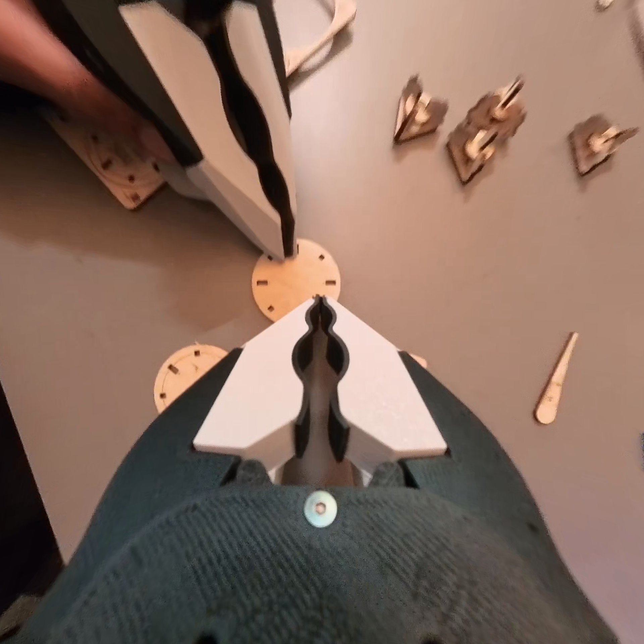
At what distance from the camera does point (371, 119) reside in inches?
6.70

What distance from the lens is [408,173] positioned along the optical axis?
0.559 feet

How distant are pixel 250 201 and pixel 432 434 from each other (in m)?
0.117

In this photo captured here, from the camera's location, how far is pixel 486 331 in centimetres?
16.9

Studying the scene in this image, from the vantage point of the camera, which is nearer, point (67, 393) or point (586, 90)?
point (67, 393)

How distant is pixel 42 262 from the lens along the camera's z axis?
0.512 ft

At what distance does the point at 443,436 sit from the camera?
67mm

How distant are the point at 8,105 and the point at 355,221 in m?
0.213

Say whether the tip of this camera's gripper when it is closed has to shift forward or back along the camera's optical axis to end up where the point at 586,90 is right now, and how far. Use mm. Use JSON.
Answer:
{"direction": "forward", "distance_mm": 25}

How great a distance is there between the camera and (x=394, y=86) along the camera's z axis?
0.563ft

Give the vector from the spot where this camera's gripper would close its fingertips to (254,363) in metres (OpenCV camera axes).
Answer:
(-0.022, 0.028, -0.064)

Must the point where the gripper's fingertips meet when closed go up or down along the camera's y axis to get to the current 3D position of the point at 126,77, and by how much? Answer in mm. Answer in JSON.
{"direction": "up", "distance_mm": 60}

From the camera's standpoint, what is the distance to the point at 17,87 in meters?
0.156

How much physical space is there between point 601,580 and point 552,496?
59mm

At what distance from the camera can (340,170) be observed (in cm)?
16.8

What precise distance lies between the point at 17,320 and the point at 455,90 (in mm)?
300

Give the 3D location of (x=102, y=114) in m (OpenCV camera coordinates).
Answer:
(-0.088, -0.083, 0.109)

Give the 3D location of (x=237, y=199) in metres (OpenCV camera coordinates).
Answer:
(-0.038, -0.055, 0.121)

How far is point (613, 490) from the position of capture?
169 mm

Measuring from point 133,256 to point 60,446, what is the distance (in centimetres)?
11.5

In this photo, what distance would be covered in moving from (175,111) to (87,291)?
120mm

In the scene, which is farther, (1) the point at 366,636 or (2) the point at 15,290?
(2) the point at 15,290

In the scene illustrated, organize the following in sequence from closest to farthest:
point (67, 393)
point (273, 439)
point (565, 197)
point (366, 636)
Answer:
point (366, 636) < point (273, 439) < point (67, 393) < point (565, 197)

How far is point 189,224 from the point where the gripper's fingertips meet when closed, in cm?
9.1

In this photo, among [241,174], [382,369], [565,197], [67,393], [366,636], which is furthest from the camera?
[565,197]

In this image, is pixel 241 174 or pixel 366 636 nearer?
pixel 366 636

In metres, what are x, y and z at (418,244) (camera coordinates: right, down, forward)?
(0.060, -0.049, 0.169)
